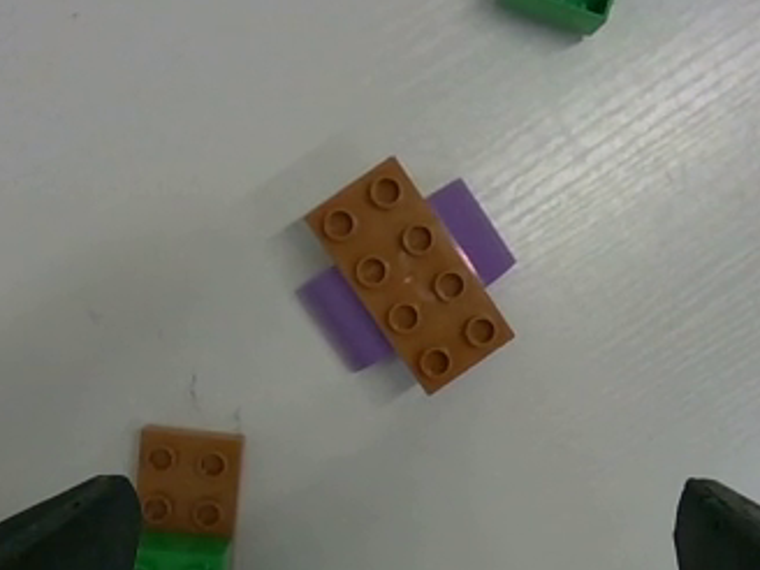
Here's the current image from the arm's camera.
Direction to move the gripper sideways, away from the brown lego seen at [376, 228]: right.
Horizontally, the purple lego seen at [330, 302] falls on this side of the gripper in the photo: left
